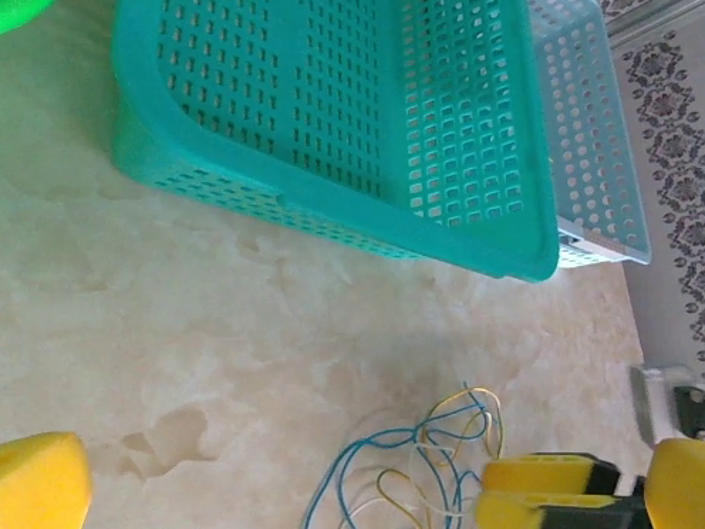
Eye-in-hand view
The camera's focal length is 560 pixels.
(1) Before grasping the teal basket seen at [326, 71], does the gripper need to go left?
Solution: Yes.
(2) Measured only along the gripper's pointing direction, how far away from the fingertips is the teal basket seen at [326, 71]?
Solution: 32.8 centimeters forward.
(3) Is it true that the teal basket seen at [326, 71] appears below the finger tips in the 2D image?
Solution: No.
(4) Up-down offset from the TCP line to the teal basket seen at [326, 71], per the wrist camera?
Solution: Moving 2.1 centimeters up aligns it.
